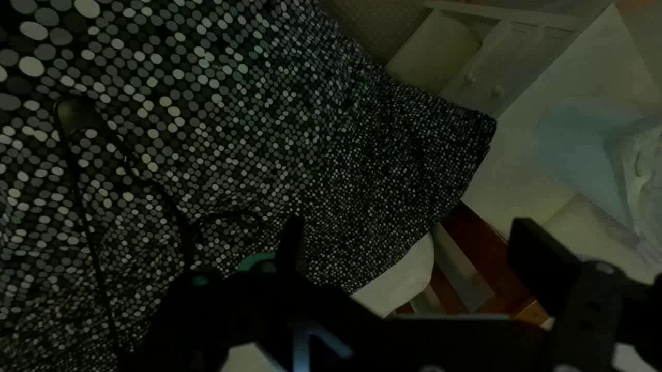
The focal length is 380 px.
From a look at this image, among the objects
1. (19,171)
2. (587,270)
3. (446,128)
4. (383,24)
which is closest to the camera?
(587,270)

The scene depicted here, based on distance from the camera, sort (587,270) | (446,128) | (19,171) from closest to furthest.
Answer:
1. (587,270)
2. (19,171)
3. (446,128)

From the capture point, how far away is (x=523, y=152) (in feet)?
2.216

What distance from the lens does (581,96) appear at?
2.092ft

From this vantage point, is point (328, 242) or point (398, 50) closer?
point (328, 242)

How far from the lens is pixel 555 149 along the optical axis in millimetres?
638

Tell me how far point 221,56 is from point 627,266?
0.750 metres

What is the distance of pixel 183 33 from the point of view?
17.90 inches

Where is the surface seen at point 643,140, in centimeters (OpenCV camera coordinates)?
(38.4, -5.9, 47.3)

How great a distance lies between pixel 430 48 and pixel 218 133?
0.671m

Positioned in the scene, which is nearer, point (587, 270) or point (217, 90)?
point (587, 270)

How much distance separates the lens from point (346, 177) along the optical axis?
0.578m

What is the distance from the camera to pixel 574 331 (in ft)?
0.268

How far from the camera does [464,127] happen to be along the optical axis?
24.59 inches

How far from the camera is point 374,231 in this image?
599 millimetres

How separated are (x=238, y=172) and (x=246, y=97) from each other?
101mm

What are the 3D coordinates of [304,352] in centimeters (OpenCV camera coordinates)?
(-0.8, 4.2, 9.8)

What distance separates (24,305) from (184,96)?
0.406 m

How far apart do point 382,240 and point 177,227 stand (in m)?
0.307

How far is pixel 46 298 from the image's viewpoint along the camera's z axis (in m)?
0.561

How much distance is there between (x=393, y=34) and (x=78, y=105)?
2.547 ft

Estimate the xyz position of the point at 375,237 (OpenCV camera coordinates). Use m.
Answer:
(0.066, 0.080, 0.601)

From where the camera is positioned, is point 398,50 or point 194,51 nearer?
point 194,51
